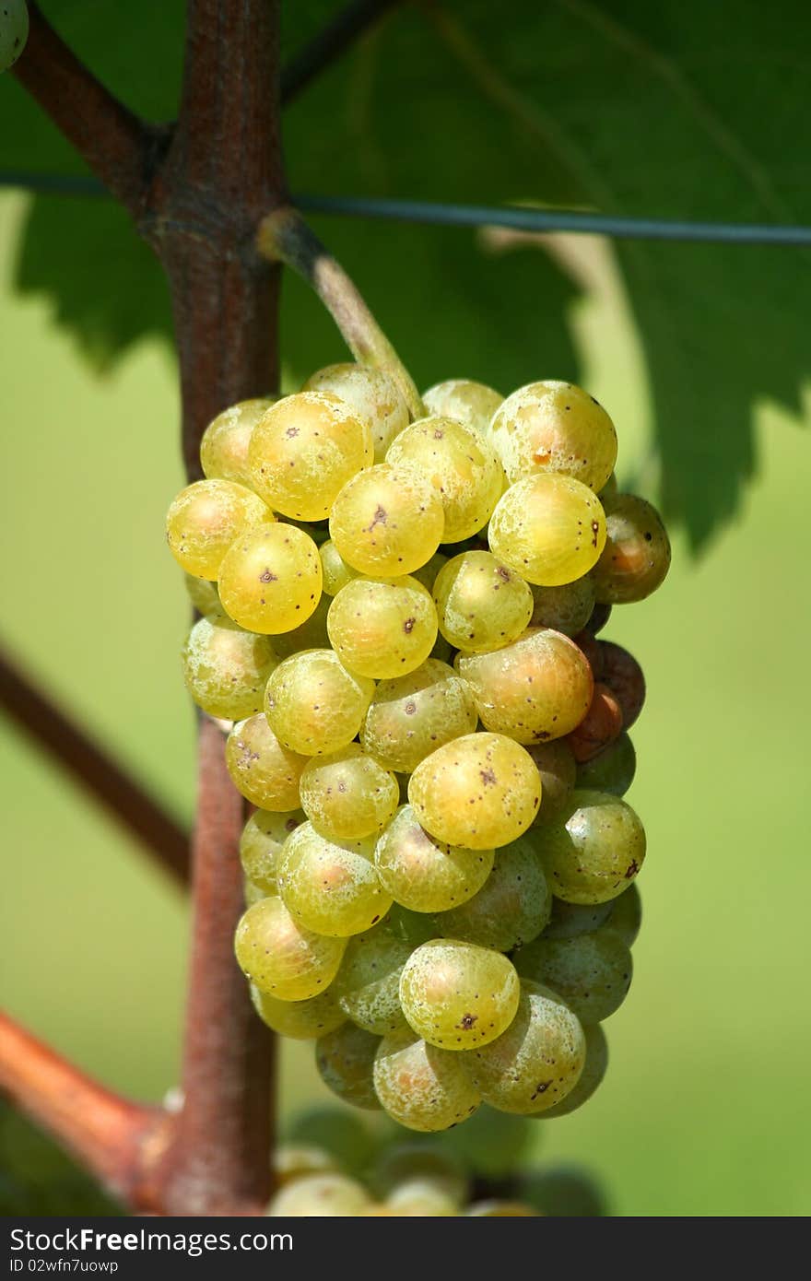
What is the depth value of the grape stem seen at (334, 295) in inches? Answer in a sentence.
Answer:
Along the camera's viewing axis, the grape stem seen at (334, 295) is 11.1 in out.
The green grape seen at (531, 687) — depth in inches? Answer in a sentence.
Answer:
The distance from the camera to the green grape seen at (531, 687) is 10.5 in.
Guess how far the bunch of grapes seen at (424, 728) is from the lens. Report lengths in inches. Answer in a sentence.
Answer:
Seen from the camera, the bunch of grapes seen at (424, 728) lies at a depth of 10.6 in.
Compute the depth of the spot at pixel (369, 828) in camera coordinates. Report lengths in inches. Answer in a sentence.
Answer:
In this image, the depth of the spot at pixel (369, 828) is roughly 10.8 in.
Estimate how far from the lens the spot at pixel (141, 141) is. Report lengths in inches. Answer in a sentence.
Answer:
The camera is separated from the spot at pixel (141, 141) by 11.9 in.
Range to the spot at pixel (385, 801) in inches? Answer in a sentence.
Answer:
The distance from the camera to the spot at pixel (385, 801) is 10.8 in.
